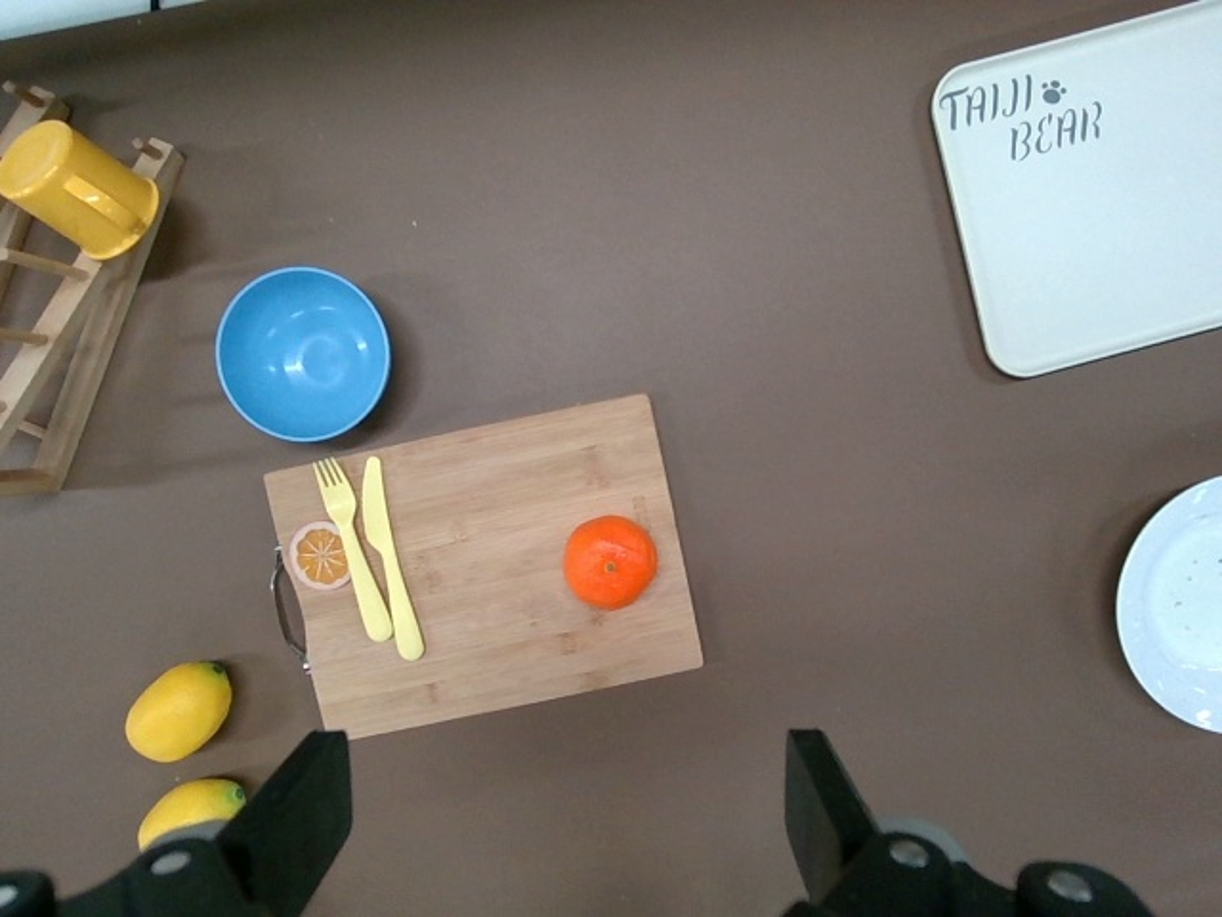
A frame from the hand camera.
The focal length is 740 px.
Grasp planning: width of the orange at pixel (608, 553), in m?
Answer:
Roughly 0.071 meters.
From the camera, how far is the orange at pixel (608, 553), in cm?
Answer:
Roughly 56.5 centimeters.
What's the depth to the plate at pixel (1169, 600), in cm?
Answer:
Roughly 64.2 centimeters.
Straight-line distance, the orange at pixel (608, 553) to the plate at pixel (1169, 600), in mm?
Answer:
Roughly 499 millimeters.
